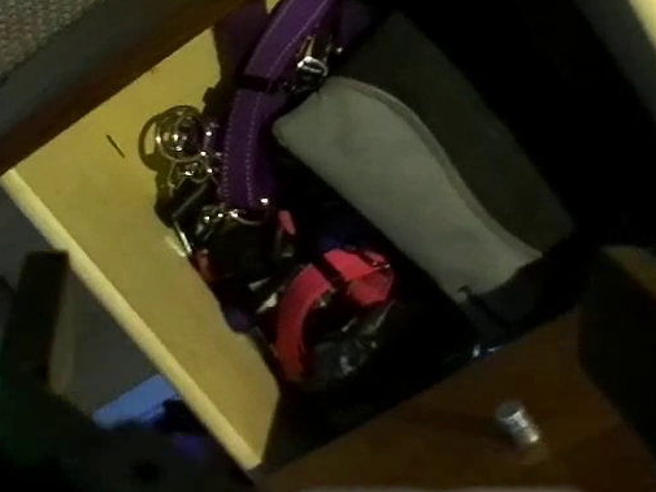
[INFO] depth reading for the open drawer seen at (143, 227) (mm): 577
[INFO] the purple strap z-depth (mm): 571
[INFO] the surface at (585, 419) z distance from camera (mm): 425
